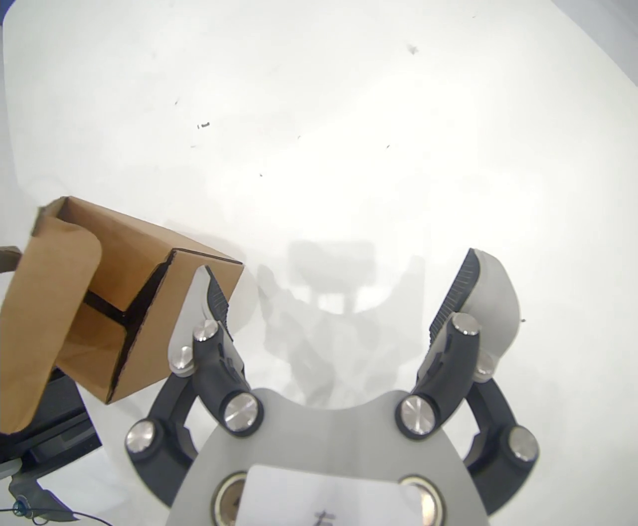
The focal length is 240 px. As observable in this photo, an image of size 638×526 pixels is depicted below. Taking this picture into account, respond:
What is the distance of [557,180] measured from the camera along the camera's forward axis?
191 millimetres

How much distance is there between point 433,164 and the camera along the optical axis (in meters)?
0.20

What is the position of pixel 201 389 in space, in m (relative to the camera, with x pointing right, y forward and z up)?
(-0.036, 0.065, -0.039)

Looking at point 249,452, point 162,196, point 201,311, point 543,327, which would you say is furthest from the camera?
point 162,196

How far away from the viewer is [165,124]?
216mm

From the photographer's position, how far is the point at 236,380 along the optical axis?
0.218 ft

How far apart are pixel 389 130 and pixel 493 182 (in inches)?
3.77

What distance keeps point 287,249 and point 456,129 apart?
0.576ft

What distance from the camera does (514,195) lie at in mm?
191

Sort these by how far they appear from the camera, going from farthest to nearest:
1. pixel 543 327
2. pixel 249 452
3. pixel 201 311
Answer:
pixel 543 327
pixel 201 311
pixel 249 452

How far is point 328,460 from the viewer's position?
0.05 m

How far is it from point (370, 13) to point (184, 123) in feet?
0.71

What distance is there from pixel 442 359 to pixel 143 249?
13.6 cm

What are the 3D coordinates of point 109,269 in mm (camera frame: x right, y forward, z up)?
(-108, 110, -9)

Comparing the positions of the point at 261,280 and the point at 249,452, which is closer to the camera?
the point at 249,452

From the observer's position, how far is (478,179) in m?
0.20

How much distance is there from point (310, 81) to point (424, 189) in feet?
0.48

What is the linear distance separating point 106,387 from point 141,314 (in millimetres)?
37

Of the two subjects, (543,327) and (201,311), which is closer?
(201,311)

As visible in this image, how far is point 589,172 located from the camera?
0.625 ft

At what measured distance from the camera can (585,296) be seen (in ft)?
0.57

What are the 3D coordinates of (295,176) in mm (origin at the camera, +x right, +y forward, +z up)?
(-27, 202, 64)
